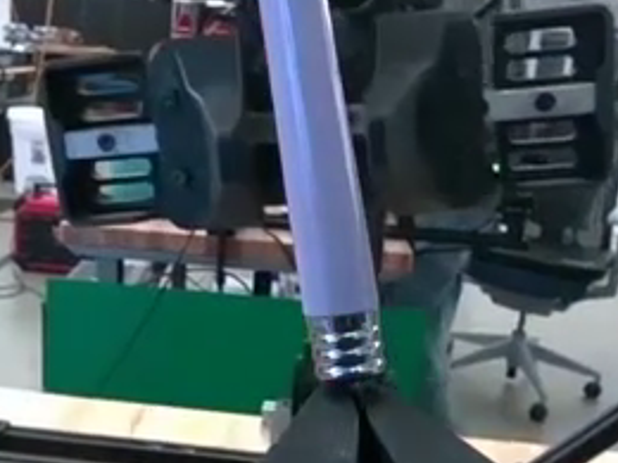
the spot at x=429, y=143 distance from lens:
23 cm
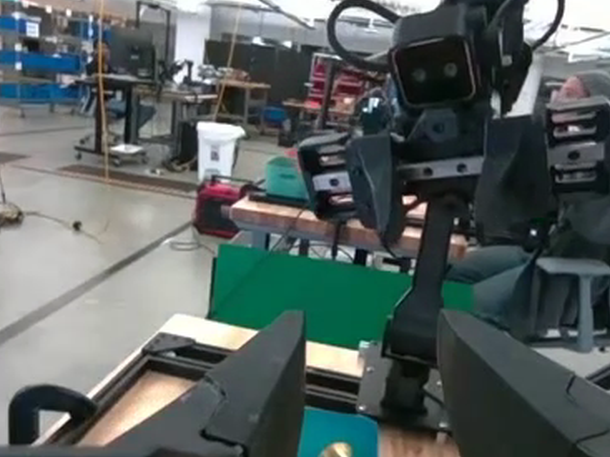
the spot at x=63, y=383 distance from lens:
222 cm
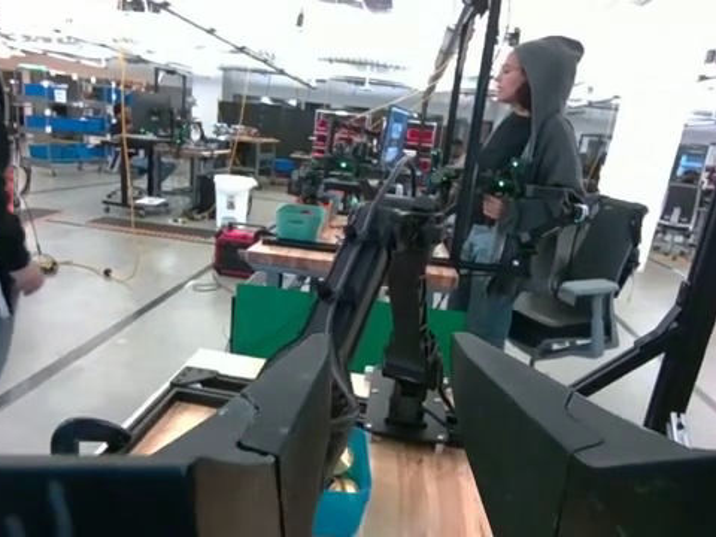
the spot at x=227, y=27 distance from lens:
506 cm
